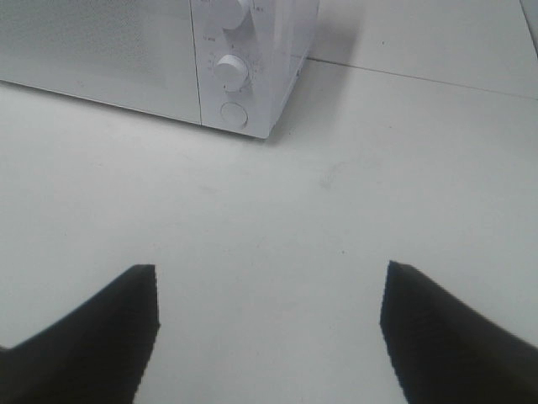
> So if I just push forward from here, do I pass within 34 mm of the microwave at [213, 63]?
No.
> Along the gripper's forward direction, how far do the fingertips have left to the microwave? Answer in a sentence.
The gripper's remaining advance to be level with the microwave is 405 mm.
